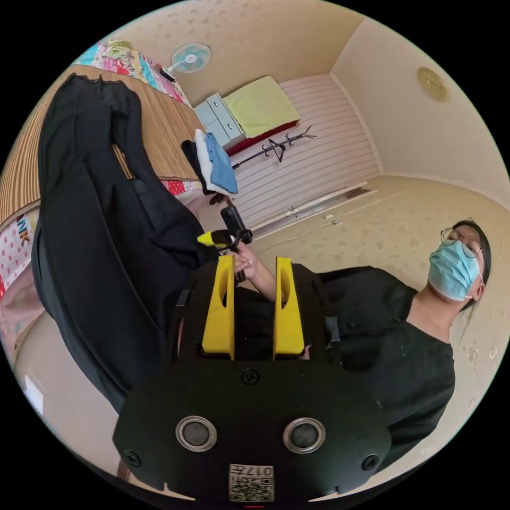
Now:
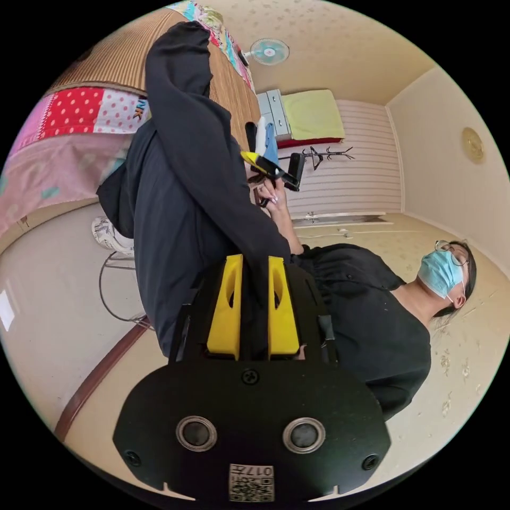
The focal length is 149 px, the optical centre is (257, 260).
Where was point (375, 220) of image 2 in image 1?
[358, 193]
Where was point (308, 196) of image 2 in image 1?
[282, 190]
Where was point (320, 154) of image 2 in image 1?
[281, 144]
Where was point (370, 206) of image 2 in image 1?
[348, 180]
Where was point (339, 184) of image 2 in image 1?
[310, 168]
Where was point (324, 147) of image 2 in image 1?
[282, 135]
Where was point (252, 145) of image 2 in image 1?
[195, 165]
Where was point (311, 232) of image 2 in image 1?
[298, 230]
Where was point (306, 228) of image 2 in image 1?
[291, 225]
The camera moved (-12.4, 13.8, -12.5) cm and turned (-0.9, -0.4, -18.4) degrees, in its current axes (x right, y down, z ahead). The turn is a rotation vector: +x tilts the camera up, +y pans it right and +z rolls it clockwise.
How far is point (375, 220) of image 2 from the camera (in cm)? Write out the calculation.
Match in image 1: (358, 193)
Lens distortion: too large to triangulate
Depth by eye ≈ 183.7 cm
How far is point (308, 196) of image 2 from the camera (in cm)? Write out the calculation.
Match in image 1: (282, 190)
Lens distortion: too large to triangulate
Depth by eye ≈ 264.1 cm
